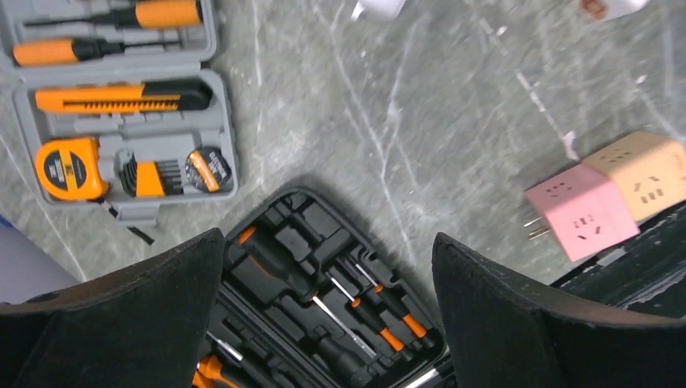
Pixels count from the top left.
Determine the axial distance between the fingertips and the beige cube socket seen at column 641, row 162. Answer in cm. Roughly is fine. It's 13 cm.
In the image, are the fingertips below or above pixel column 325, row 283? The fingertips appear above pixel column 325, row 283 in the image.
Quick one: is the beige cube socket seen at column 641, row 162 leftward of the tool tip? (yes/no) no
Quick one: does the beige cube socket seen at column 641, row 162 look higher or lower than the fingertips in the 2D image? The beige cube socket seen at column 641, row 162 is higher in the 2D image.
